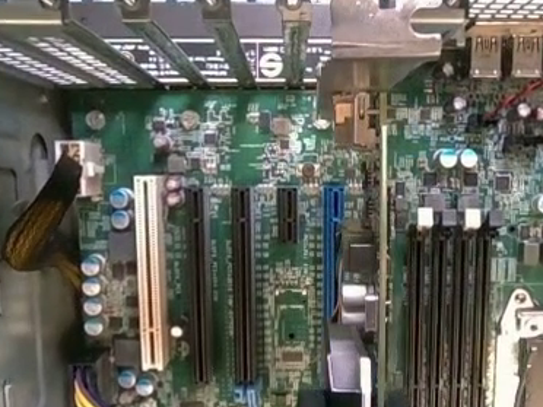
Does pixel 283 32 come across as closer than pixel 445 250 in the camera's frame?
Yes

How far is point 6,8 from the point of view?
152mm

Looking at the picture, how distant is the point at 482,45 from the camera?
0.791ft

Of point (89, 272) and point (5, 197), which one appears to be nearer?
point (5, 197)

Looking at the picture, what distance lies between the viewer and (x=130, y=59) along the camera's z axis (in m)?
0.203

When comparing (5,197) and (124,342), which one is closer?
(5,197)

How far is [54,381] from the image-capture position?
0.256 m

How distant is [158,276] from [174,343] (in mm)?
35

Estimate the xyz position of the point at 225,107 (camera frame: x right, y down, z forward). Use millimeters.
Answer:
(-20, -43, 264)

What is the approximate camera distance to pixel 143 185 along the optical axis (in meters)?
0.252

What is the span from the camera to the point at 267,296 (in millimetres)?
266

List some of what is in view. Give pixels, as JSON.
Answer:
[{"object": "gpu", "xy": [355, 336]}]

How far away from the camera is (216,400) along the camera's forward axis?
10.52 inches

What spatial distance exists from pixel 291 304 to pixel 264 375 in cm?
3.7

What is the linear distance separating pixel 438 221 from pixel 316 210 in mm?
55

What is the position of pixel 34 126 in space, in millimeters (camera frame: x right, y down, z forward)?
(-97, -31, 245)

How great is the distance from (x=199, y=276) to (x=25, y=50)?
117 millimetres

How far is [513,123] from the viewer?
257 mm
